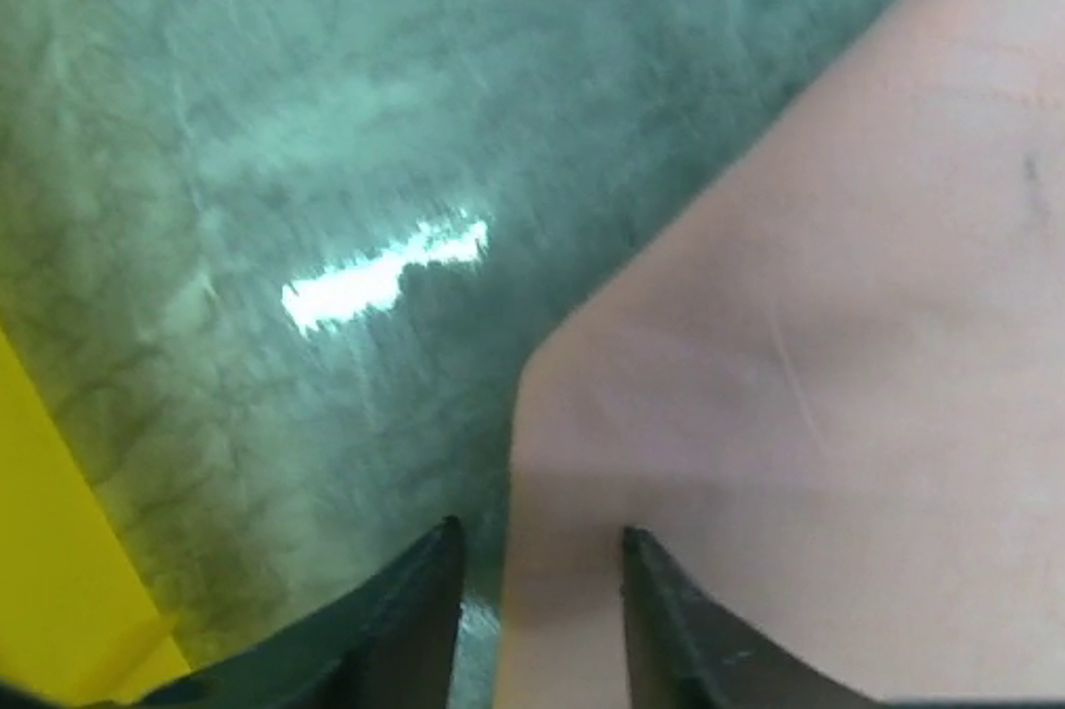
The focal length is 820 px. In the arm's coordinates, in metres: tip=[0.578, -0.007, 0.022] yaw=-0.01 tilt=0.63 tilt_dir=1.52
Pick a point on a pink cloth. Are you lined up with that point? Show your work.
Pink cloth: pixel (913, 387)
Where the gripper would land if lowered straight down: (540, 536)
Gap right in the image ~ 0.066 m
Gap up in the image ~ 0.030 m
Image right, in the arm's axes = (cos(yaw), sin(yaw)) = (cos(-0.01), sin(-0.01)) = (1.000, -0.010)
Image up, in the arm's axes = (-sin(yaw), cos(yaw)) = (0.010, 1.000)
Move = gap right * image right + gap up * image up = 0.066 * (1.000, -0.010) + 0.030 * (0.010, 1.000) = (0.066, 0.029) m
Goal = tip + move = (0.578, -0.007) + (0.066, 0.029) = (0.644, 0.022) m
Distance to move = sqrt(0.066**2 + 0.029**2) = 0.072 m
Lined up (within 0.02 m)? 0.072 >= 0.02, so no
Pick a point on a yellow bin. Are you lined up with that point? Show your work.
Yellow bin: pixel (24, 588)
Where the gripper would land if lowered straight down: (540, 536)
Gap right in the image ~ -0.071 m
Gap up in the image ~ 0.007 m, ignoring height (the point only appears below the landing spot because of the viewpoint)
Image right, in the arm's axes = (cos(yaw), sin(yaw)) = (cos(-0.01), sin(-0.01)) = (1.000, -0.010)
Image up, in the arm's axes = (-sin(yaw), cos(yaw)) = (0.010, 1.000)
Move = gap right * image right + gap up * image up = -0.071 * (1.000, -0.010) + 0.007 * (0.010, 1.000) = (-0.071, 0.008) m
Goal = tip + move = (0.578, -0.007) + (-0.071, 0.008) = (0.507, 0.001) m
Distance to move = sqrt((-0.071)**2 + 0.008**2) = 0.071 m
Lined up (within 0.02 m)? 0.071 >= 0.02, so no
